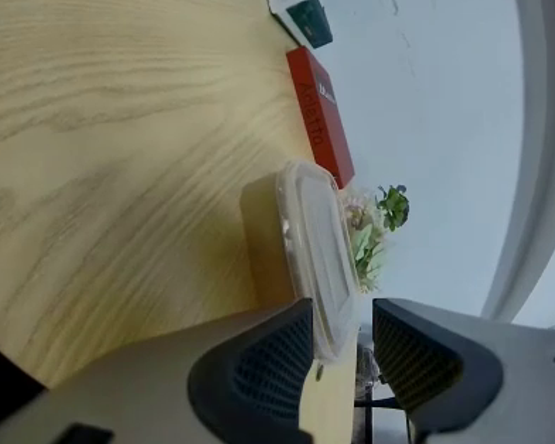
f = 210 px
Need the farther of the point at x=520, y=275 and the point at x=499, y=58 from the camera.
The point at x=520, y=275.
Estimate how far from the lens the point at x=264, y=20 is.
23.9 centimetres.
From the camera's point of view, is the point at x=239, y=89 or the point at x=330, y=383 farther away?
The point at x=330, y=383.
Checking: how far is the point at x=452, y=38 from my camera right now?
28.1 centimetres.
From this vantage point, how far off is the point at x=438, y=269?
81.0 centimetres.
